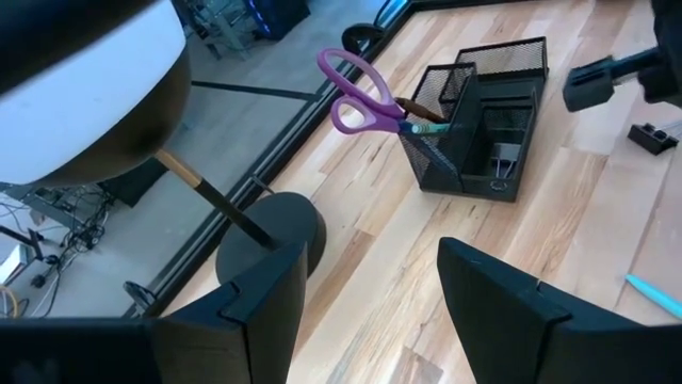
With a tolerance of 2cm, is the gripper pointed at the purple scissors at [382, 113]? No
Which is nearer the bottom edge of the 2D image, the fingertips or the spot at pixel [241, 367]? The spot at pixel [241, 367]
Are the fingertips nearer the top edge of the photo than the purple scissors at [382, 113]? No
